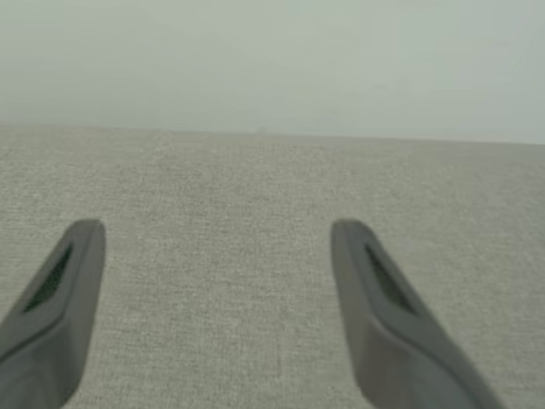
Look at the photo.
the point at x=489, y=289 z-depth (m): 0.32
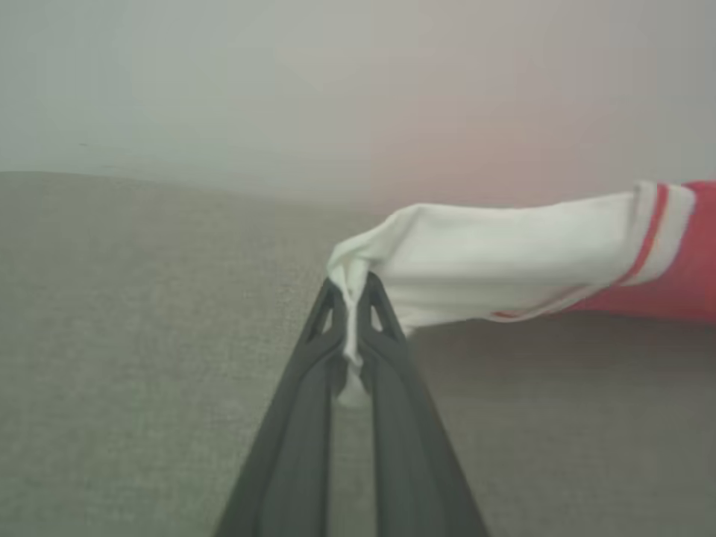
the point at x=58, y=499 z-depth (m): 0.14
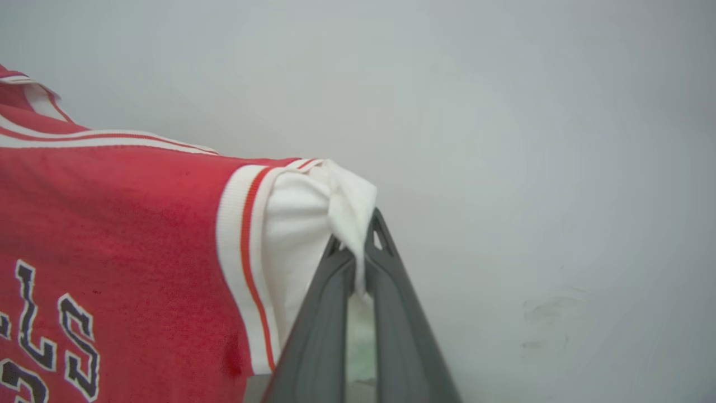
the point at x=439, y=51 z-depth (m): 0.33
